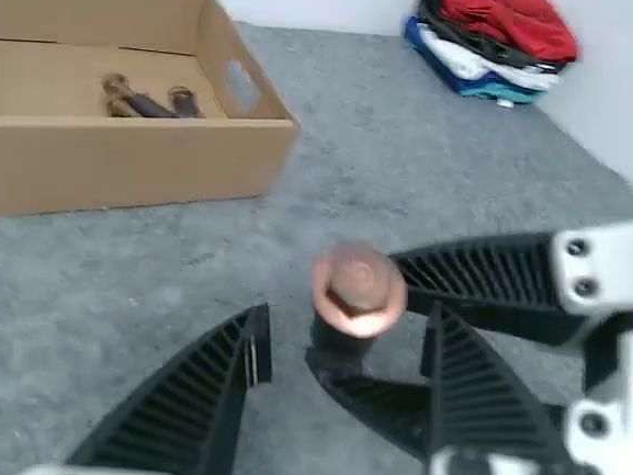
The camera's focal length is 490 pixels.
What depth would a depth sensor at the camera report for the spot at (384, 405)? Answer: 0.128 m
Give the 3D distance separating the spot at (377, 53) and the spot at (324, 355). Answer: 0.562 m
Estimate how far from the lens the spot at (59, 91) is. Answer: 0.361 m
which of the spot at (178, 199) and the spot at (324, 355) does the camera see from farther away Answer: the spot at (178, 199)
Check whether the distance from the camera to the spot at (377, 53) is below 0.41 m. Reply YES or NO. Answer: NO
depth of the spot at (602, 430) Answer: 0.104 m
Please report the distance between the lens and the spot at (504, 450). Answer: 0.076 m
